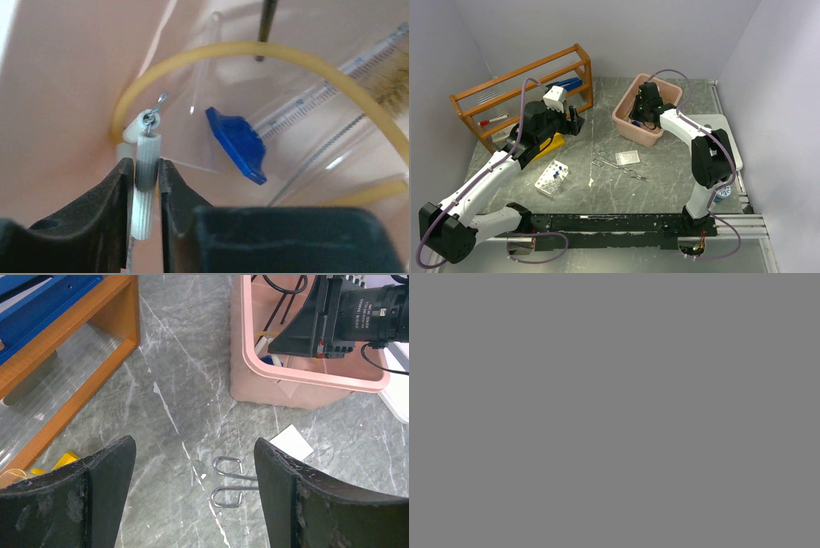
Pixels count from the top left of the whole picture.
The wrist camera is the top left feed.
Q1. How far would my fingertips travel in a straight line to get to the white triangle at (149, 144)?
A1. 16 millimetres

